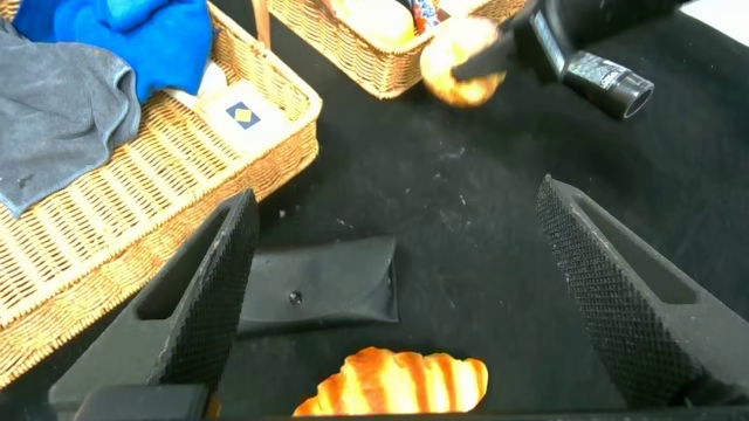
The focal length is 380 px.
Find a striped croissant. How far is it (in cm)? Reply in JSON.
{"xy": [386, 381], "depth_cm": 25.2}
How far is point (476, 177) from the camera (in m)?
0.400
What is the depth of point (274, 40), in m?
0.465
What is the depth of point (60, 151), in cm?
33.3
